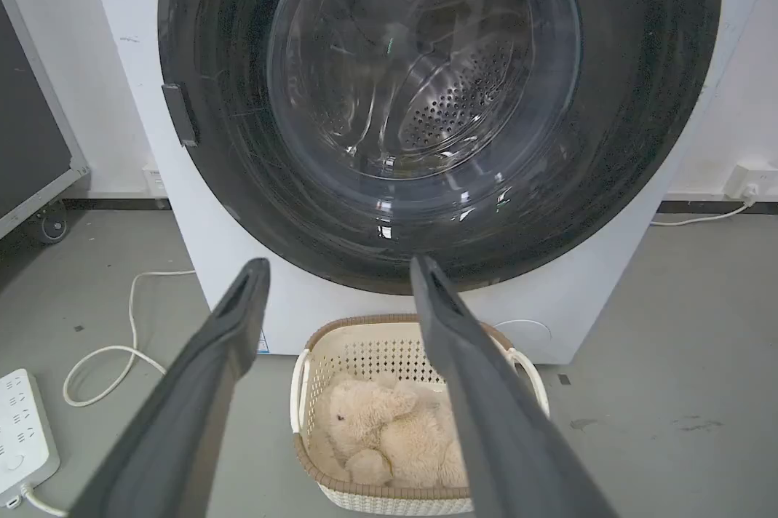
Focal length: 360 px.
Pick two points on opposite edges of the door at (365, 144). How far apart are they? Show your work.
True span ~ 46.5 cm
Endpoints: (183, 144), (673, 144)
Span in the image = 673 - 183 = 490 px
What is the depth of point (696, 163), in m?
0.894
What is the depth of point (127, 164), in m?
1.050
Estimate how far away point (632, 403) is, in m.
0.571
